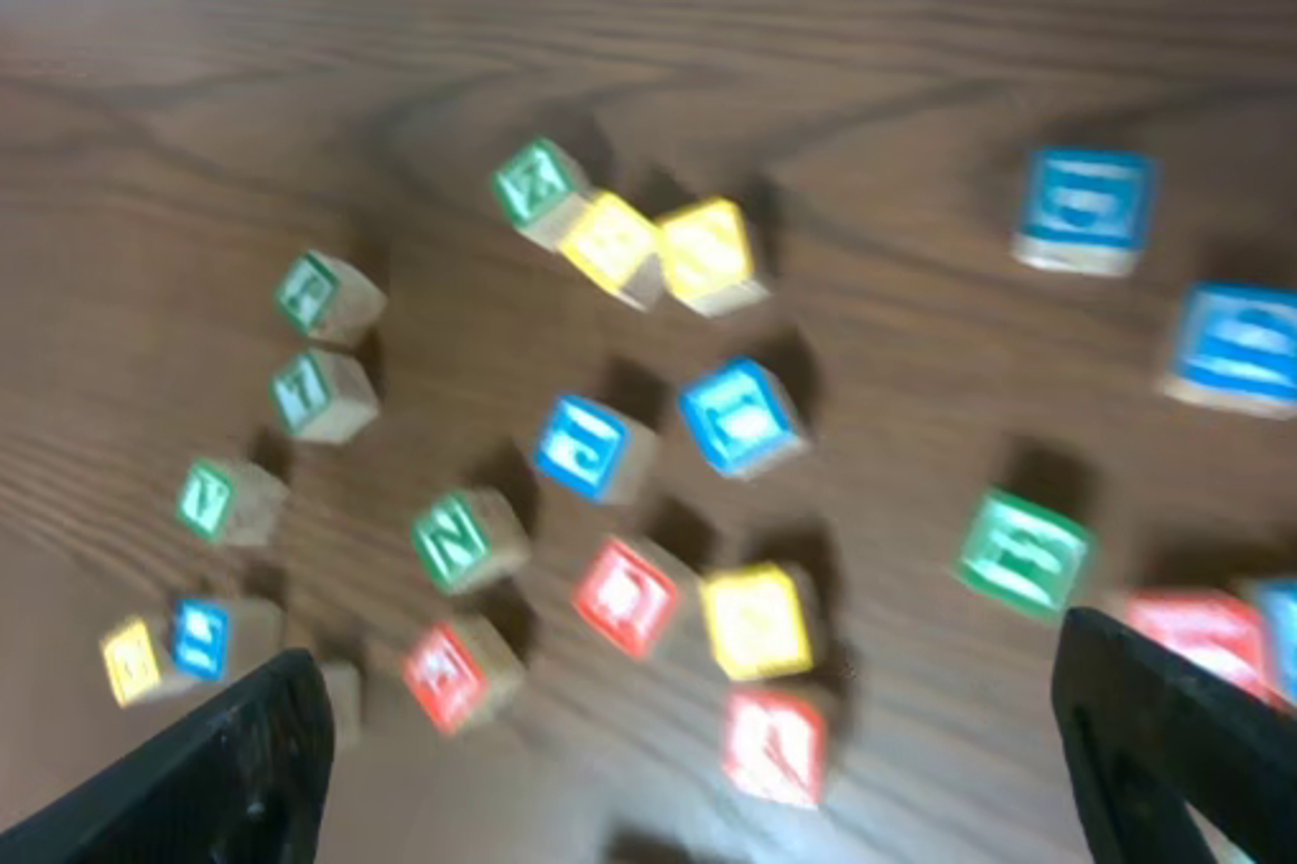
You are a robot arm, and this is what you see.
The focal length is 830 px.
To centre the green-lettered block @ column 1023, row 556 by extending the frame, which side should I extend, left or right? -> right
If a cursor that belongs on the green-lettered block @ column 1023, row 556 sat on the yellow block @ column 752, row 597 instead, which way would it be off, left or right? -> left
